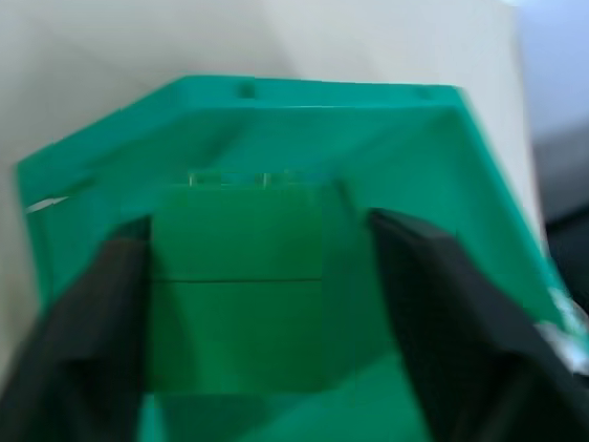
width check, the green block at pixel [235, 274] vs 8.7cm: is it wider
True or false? False
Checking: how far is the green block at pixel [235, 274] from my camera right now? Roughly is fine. Looks like 9cm.
